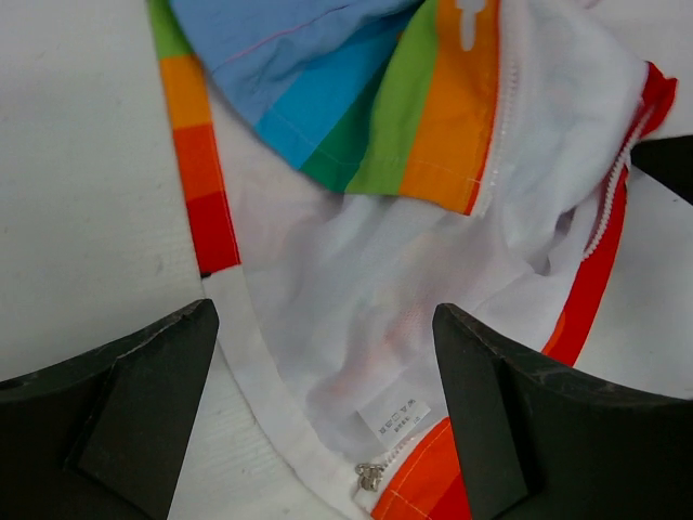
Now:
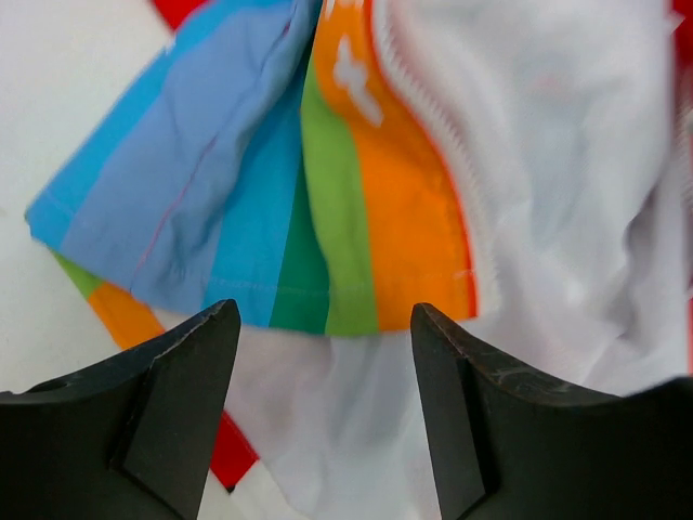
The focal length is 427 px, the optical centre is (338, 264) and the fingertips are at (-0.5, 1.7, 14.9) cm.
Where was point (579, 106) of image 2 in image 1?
[569, 121]
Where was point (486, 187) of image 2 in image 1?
[508, 135]
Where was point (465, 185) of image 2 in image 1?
[501, 124]
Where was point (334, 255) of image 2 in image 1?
[383, 129]
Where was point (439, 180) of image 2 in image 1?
[485, 111]
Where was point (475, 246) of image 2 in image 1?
[489, 167]
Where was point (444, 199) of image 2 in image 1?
[482, 126]
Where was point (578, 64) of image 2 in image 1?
[582, 94]
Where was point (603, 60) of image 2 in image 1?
[596, 99]
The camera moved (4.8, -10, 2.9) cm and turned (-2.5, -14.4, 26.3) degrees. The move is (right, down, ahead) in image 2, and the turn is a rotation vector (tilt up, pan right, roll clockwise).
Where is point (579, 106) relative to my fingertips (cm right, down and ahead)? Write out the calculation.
Match in image 1: (569, 121)
Lens distortion: small
With the camera's turn undone = (569, 121) rotated by (2.5, 14.4, -26.3) degrees = (618, -58)
Shift in y = -58 − 106 = -164 px
Pixels from centre = -58 − 264 = -322 px
Depth = (focal length × move down − pixels from centre × move ahead) / shift = (427 × (-10) − (-322) × 2.9) / (-164) = (-4270 − (-933.8)) / (-164) = -3336.2 / (-164) = 20.3 cm
Right of the camera ≈ 11.6 cm
Down from the camera ≈ -7.6 cm
Offset = (right, down, depth) − fingertips = (11.6, -7.6, 20.3) − (-0.5, 1.7, 14.9) = (12.1, -9.3, 5.4) cm
Between the fingers? no
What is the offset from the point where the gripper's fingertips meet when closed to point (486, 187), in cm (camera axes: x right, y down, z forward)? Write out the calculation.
Match in image 1: (508, 135)
Lens distortion: small
With the camera's turn undone = (508, 135) rotated by (2.5, 14.4, -26.3) degrees = (554, -1)
Shift in y = -1 − 187 = -188 px
Pixels from centre = -1 − 264 = -265 px
Depth = (focal length × move down − pixels from centre × move ahead) / shift = (427 × (-10) − (-265) × 2.9) / (-188) = (-4270 − (-768.5)) / (-188) = -3501.5 / (-188) = 18.6 cm
Right of the camera = (x − centre x) × depth / focal length = (486 − 338) × 18.6 / 427 = 6.4 cm
Down from the camera = (y − centre y) × depth / focal length = (187 − 264) × 18.6 / 427 = -3.4 cm
Offset = (right, down, depth) − fingertips = (6.4, -3.4, 18.6) − (-0.5, 1.7, 14.9) = (6.9, -5.1, 3.7) cm
Between the fingers? no
